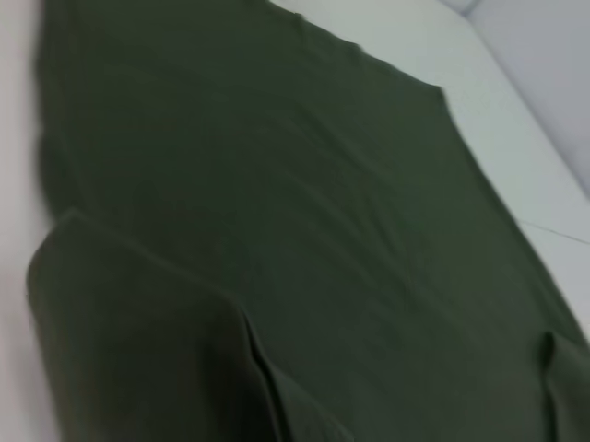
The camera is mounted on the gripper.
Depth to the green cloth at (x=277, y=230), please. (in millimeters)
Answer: Roughly 379 millimeters.
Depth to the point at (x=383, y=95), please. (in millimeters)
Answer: Roughly 647 millimeters.
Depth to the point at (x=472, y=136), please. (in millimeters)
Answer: Roughly 751 millimeters.
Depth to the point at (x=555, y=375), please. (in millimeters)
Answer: Roughly 481 millimeters.
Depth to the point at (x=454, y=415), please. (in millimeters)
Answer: Roughly 375 millimeters.
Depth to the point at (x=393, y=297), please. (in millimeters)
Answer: Roughly 414 millimeters.
